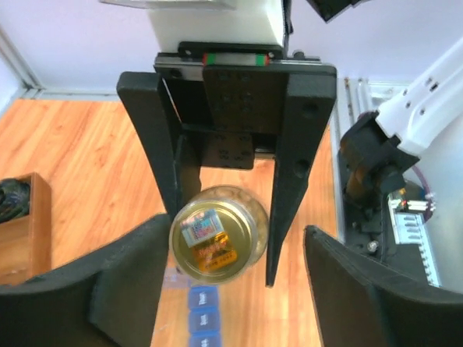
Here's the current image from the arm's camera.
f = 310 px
What about the blue pill-organizer strip at (x=204, y=321), within 14 centimetres of the jaw tips? Write 1 for yes and 0 for no. 0
The distance from the gripper fingertips to the jar at (x=218, y=234) is what (centimetres)? Just the number. 1.6
